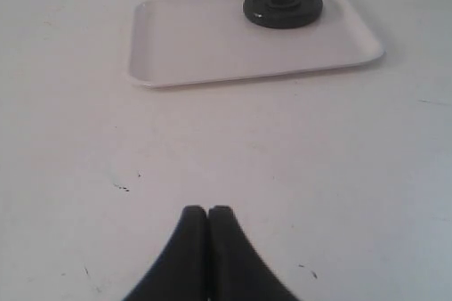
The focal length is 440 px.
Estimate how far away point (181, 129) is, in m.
0.38
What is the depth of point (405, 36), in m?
0.47
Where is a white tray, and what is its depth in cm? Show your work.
Position in the image: (197, 38)
Opposite edges: (131, 45), (364, 22)
Apparent size = sqrt((364 - 131)**2 + (45 - 22)**2) = 234 px
Actual size ~ 25.7 cm
Depth = focal length * actual size / apparent size = 440 * 25.7 / 234 = 48.3 cm
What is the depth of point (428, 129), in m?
0.36
